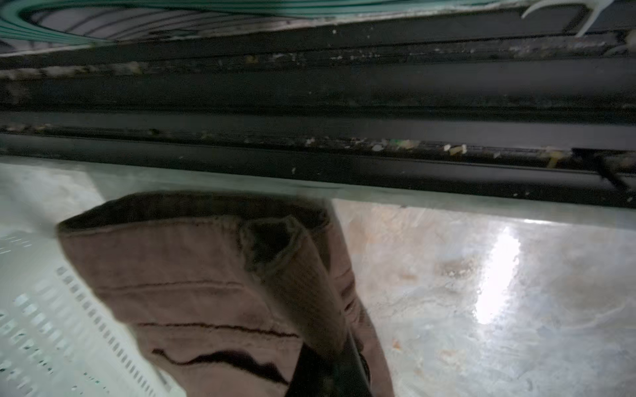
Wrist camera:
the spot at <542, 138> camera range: 9.2cm
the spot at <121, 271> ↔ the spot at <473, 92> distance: 21.8cm
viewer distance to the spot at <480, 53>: 11.1cm
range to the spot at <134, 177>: 14.6cm
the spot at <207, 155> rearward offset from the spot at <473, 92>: 3.0cm
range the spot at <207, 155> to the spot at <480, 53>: 16.3cm
